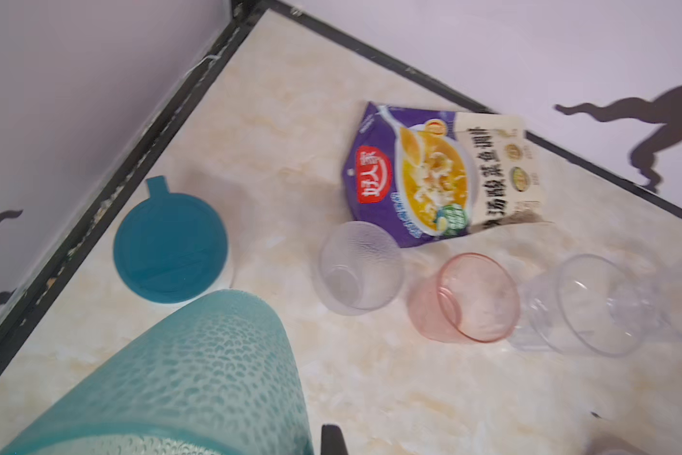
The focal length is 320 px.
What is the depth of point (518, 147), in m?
0.39
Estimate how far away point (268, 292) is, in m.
0.33
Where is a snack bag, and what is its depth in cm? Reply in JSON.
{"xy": [441, 173], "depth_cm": 38.3}
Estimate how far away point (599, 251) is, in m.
0.40
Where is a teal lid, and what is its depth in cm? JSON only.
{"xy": [171, 237], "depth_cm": 24.9}
